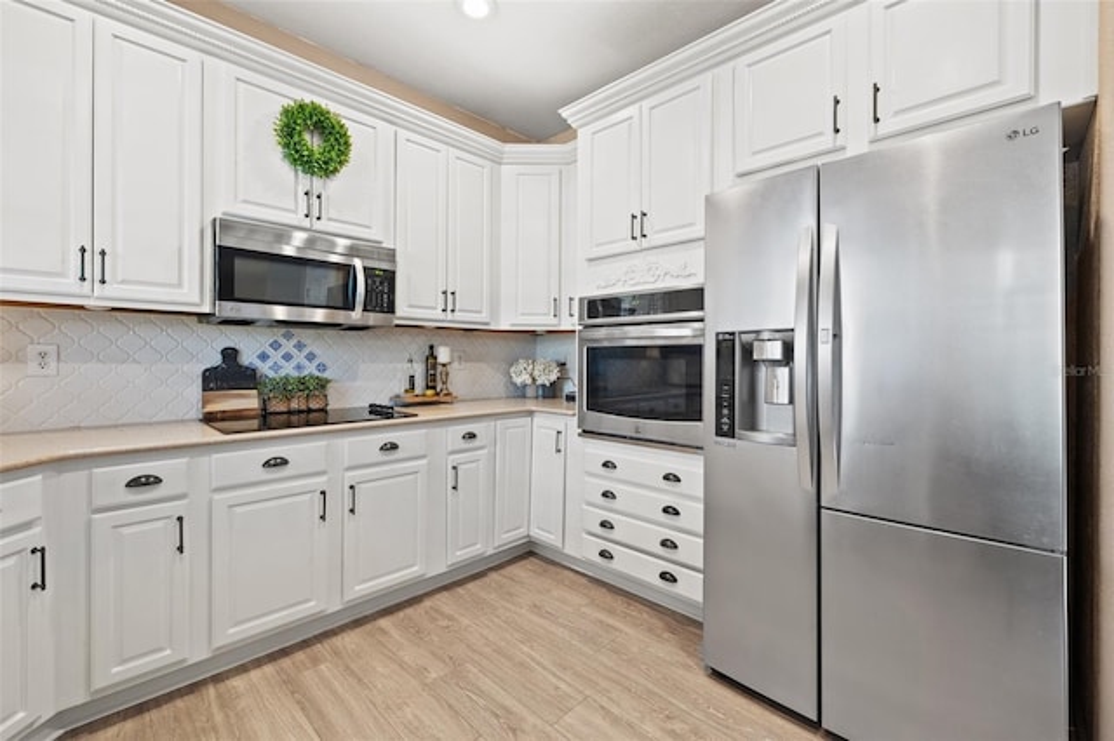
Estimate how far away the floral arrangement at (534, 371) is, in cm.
367.4
